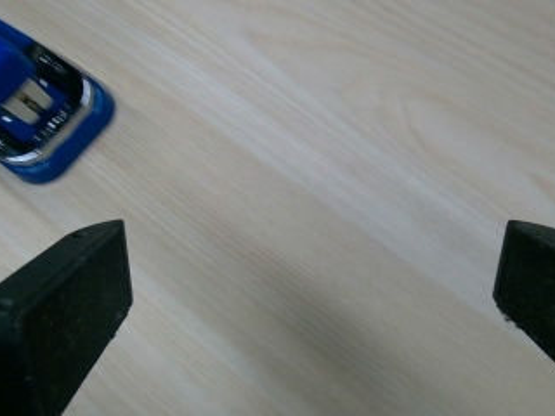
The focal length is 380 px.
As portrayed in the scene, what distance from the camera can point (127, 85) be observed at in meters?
0.192

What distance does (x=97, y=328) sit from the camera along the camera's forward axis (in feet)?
0.251

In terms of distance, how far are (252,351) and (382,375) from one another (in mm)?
54

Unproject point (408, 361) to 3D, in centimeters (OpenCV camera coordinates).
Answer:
(5.3, 6.3, 15.3)

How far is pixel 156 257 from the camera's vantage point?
167 mm

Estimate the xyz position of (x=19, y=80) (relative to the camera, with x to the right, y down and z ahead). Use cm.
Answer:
(-10.0, -5.0, 14.6)

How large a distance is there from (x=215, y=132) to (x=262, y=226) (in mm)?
52

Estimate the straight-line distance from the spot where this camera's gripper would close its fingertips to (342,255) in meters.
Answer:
0.059

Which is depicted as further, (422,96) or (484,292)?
(422,96)

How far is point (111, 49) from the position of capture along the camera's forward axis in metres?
0.199

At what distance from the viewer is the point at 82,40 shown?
201 mm

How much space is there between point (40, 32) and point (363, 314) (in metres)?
0.221

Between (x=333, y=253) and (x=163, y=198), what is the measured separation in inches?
3.21

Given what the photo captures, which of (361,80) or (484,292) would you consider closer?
(484,292)

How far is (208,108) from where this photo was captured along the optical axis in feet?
0.616

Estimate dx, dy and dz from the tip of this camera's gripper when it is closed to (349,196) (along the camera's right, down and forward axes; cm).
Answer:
(2.4, -1.2, 6.1)

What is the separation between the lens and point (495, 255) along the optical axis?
16.5 centimetres

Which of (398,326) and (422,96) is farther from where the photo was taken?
(422,96)

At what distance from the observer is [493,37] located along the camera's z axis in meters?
0.197

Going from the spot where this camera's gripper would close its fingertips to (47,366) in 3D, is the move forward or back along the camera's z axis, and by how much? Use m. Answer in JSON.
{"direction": "back", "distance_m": 0.051}

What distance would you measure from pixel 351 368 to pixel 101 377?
102 mm

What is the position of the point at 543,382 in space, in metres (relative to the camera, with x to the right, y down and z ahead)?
(0.108, 0.071, 0.151)

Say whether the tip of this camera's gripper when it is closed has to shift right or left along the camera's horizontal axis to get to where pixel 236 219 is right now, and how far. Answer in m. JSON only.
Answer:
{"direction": "left", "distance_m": 0.028}

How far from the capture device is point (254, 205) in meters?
0.173

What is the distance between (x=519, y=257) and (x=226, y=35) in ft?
0.577
